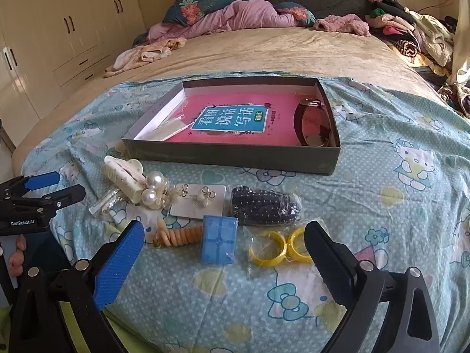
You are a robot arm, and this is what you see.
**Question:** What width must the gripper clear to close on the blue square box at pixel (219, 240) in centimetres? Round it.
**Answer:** 3 centimeters

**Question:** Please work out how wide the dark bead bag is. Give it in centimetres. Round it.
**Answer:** 3 centimeters

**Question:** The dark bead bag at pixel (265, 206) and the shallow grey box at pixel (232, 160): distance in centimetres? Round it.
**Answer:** 8 centimeters

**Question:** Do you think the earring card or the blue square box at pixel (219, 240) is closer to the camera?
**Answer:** The blue square box

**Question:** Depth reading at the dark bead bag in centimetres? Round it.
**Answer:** 19 centimeters

